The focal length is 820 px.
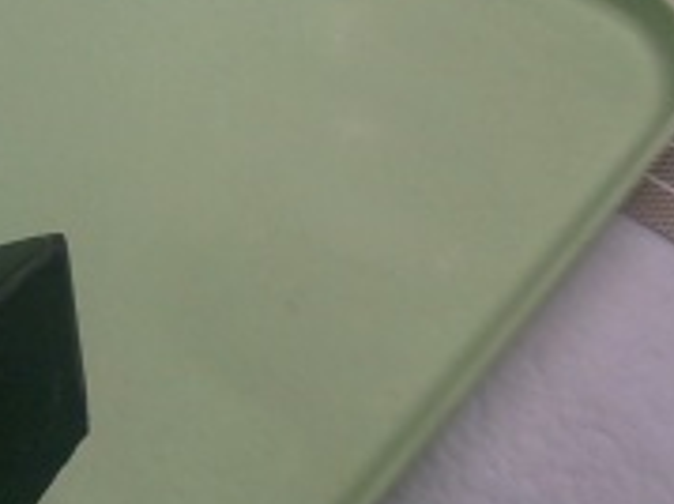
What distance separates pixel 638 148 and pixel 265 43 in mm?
107

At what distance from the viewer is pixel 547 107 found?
211mm

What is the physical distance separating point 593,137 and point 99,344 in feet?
0.430

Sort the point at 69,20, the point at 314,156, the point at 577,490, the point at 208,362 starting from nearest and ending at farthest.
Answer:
the point at 577,490 → the point at 208,362 → the point at 314,156 → the point at 69,20

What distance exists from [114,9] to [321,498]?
15.5cm

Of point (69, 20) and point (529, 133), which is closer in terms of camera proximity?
point (529, 133)

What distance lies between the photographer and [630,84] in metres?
0.211

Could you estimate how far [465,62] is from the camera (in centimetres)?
22.1

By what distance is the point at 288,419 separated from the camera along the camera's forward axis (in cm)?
18.2

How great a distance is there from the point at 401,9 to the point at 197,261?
94mm

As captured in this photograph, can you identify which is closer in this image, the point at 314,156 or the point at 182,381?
the point at 182,381

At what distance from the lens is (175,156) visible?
21.7 centimetres

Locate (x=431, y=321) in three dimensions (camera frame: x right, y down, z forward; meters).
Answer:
(0.022, 0.016, 0.188)

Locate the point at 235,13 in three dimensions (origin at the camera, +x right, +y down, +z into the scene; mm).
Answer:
(-29, -70, 239)

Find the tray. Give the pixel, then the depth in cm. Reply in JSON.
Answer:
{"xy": [178, 141], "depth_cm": 22.0}

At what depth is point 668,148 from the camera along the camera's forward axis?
204 mm

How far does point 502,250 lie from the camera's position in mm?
194

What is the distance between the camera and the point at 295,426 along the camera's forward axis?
0.593 feet
